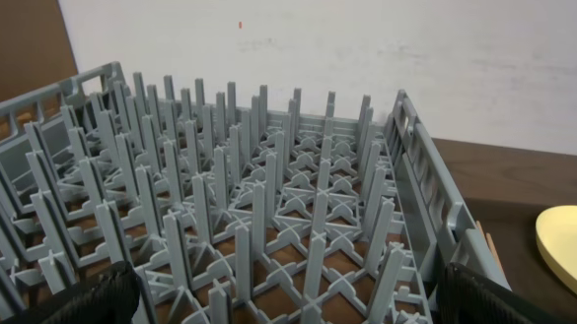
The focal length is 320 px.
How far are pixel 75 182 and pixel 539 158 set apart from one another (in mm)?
718

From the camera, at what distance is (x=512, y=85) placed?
1.752 feet

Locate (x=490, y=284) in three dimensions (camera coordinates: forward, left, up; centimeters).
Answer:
(7.8, -5.0, -3.0)

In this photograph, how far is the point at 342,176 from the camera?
1.482 ft

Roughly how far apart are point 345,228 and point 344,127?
9.71 inches

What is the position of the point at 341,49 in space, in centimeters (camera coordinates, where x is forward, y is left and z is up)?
(55.0, -9.0, 19.1)

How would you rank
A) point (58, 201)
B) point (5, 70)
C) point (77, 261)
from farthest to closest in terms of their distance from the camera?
point (5, 70), point (58, 201), point (77, 261)

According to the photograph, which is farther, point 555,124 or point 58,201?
point 555,124

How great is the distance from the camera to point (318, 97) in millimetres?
597

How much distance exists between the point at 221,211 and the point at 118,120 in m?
0.30

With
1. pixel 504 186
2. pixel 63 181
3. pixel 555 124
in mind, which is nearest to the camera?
pixel 63 181

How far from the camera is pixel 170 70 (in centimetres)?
62.0

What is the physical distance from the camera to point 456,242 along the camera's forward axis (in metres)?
0.24

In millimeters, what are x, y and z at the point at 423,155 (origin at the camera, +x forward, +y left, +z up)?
(351, -147, 7)

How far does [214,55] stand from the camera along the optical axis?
1.944ft

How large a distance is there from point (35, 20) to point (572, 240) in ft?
2.78

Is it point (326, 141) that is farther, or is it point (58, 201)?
point (326, 141)

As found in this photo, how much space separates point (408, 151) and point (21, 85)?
2.063ft

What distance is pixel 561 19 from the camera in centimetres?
48.0

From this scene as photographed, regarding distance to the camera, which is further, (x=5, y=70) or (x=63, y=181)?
(x=5, y=70)

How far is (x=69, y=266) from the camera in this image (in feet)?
0.89

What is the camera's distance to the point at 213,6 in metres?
0.55

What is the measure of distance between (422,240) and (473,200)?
0.556 ft
